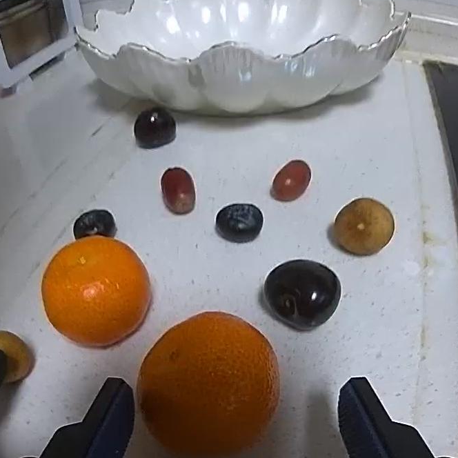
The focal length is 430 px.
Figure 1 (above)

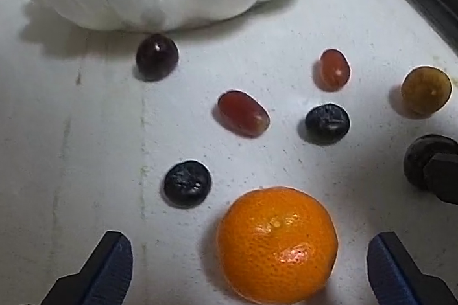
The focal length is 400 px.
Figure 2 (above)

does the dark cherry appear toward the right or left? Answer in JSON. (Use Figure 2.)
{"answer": "left"}

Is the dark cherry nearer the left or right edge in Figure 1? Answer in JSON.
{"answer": "right"}

